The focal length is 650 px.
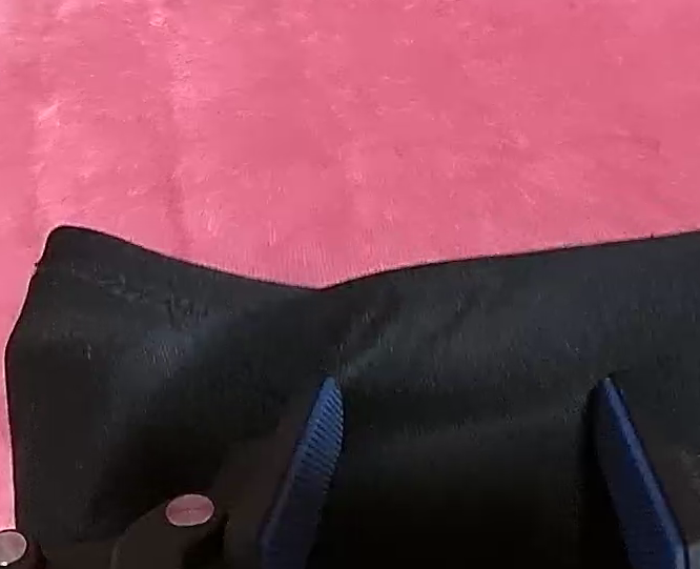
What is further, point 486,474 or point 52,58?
point 52,58

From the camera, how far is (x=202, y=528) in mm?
81

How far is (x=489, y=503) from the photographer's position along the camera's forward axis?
0.12 m

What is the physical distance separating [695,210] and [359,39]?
0.12 metres

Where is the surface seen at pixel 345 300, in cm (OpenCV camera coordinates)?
(-0.1, 0.4, 14.8)

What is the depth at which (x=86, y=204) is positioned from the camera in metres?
0.19

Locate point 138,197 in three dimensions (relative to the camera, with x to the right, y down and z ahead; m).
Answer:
(-0.065, -0.025, 0.188)

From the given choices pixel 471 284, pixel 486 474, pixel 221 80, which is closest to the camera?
pixel 486 474

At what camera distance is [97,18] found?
23.0 cm

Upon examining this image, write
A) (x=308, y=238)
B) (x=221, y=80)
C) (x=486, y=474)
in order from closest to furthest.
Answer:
(x=486, y=474), (x=308, y=238), (x=221, y=80)

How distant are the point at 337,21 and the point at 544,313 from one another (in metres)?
0.13

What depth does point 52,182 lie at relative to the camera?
19.6cm

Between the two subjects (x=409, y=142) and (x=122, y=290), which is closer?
(x=122, y=290)

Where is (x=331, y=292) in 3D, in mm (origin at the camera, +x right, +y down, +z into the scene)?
(-4, 2, 150)

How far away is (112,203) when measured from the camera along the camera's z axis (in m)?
0.19

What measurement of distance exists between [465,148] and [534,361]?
0.08m

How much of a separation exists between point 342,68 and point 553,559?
0.521 ft

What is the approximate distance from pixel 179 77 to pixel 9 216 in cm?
7.5

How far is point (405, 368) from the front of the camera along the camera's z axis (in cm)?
13.7

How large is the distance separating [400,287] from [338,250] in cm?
3.1

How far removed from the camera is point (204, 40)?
0.22 meters

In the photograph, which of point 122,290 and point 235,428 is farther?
point 122,290

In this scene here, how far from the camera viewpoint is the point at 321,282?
169 millimetres
